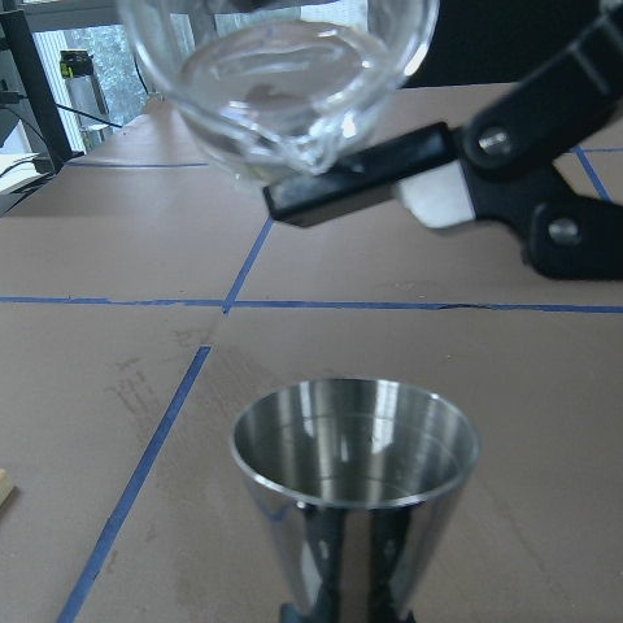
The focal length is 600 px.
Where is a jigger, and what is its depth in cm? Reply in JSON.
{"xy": [342, 526], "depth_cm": 17.4}
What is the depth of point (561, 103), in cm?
10.9
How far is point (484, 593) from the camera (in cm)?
32.5
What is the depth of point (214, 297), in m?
0.611
